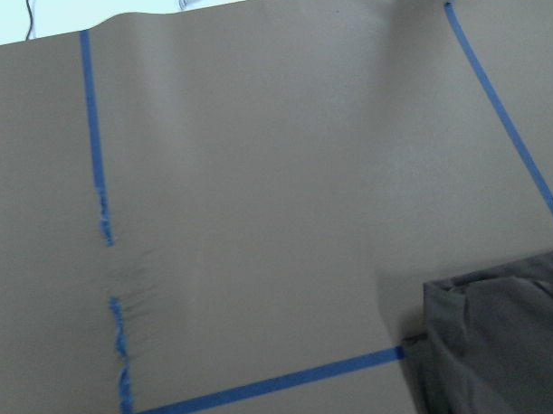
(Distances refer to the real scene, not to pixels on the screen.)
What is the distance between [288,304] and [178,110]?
8.67 inches

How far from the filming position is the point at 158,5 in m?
0.618

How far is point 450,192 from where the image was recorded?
1.269 feet

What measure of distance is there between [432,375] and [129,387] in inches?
9.24

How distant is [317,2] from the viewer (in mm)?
476

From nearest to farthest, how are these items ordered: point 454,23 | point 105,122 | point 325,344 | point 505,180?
point 325,344 → point 505,180 → point 105,122 → point 454,23

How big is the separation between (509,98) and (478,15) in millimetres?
111

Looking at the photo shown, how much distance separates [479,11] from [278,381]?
444 mm

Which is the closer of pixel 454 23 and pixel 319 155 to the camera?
pixel 319 155

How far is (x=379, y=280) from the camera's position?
35.6 centimetres

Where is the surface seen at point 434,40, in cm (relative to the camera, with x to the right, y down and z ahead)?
(17.1, -18.0, 45.4)

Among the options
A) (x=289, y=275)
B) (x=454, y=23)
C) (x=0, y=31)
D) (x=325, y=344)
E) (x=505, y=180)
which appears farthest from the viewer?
(x=0, y=31)

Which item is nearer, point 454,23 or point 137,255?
point 137,255

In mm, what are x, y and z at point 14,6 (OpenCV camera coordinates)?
(-389, -297, 617)

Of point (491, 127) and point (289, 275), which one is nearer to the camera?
point (289, 275)

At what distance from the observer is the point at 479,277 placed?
354mm

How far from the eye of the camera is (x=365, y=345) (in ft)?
1.104

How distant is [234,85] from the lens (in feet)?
1.425

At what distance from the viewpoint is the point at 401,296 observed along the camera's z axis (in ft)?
1.151

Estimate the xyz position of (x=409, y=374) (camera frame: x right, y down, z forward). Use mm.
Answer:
(103, 131, 327)

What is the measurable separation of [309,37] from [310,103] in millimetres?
86

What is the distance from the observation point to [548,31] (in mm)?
459

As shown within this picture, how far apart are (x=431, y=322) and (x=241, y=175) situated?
0.680ft
